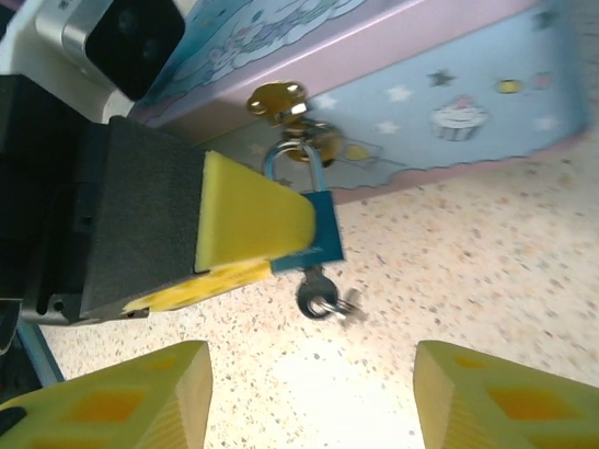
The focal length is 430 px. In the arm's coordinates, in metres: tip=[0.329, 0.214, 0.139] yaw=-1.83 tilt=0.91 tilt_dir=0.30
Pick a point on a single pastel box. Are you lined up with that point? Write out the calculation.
Single pastel box: pixel (414, 67)
Going straight down, the gripper lands at: (471, 338)
Offset right in the picture ~ 0.020 m, after correcting for the viewing angle (in raw pixels, the point is left of the landing spot)
Offset up in the picture ~ 0.079 m
Picture right, in the arm's axes = (cos(yaw), sin(yaw)) = (cos(-1.83), sin(-1.83)) = (-0.256, -0.967)
Picture up, in the arm's axes = (-sin(yaw), cos(yaw)) = (0.967, -0.256)
Move = offset right * picture right + offset up * picture up = 0.020 * (-0.256, -0.967) + 0.079 * (0.967, -0.256) = (0.071, -0.040) m
Target = tip + move = (0.329, 0.214) + (0.071, -0.040) = (0.400, 0.174) m
Distance to move = sqrt(0.071**2 + (-0.040)**2) = 0.081 m
Lined up (within 0.02 m)? 0.081 >= 0.02, so no
